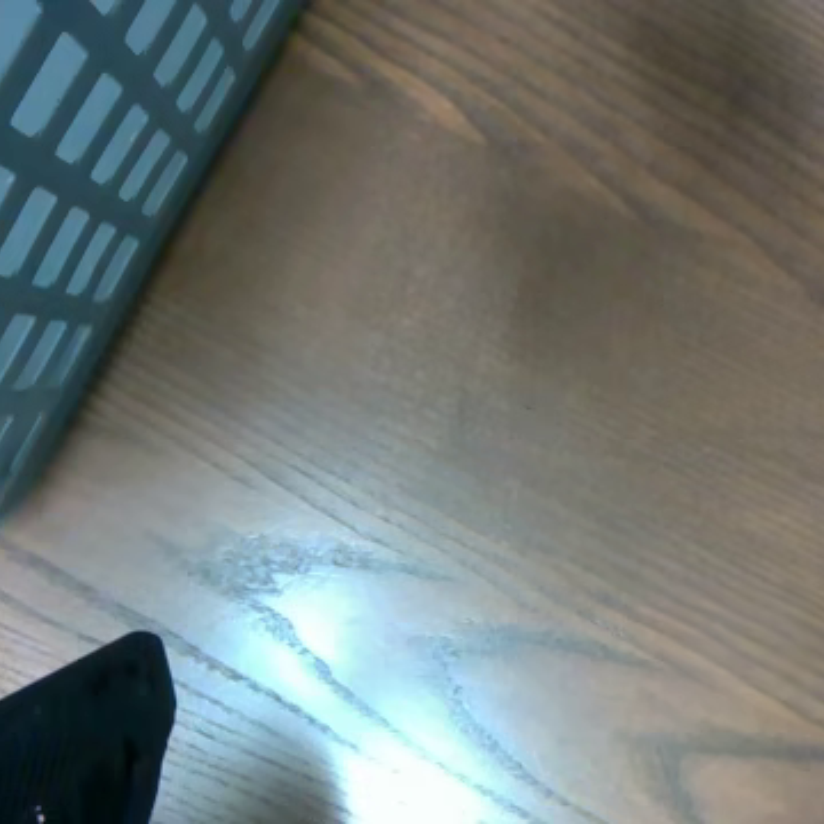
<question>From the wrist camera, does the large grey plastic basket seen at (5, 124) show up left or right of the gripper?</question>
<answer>The large grey plastic basket? left.</answer>
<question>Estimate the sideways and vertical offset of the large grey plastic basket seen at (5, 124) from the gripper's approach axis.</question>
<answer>The gripper should go 123 millimetres to the left and 57 millimetres up.</answer>
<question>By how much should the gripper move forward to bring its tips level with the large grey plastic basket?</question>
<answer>Looks like 118 millimetres.</answer>
